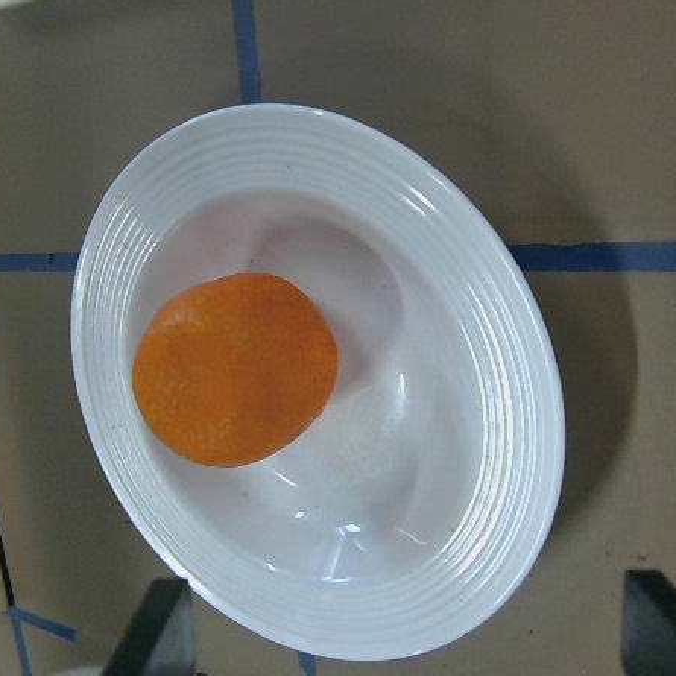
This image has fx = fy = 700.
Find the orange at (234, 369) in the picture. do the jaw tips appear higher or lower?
In the picture, the jaw tips appear lower than the orange at (234, 369).
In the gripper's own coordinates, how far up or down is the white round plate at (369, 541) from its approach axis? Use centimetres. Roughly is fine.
The up/down offset of the white round plate at (369, 541) from the tool axis, in the end effector's frame, is 4 cm down.
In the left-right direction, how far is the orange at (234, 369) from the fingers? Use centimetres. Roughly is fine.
Measured sideways from the fingers, the position of the orange at (234, 369) is 5 cm left.
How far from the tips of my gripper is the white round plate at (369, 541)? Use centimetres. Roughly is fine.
Straight-line range from the fingertips to the white round plate at (369, 541): 14 cm.
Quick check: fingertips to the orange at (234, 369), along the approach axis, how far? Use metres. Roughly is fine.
In the pointing direction, the distance still to close between the jaws and the orange at (234, 369) is 0.08 m.
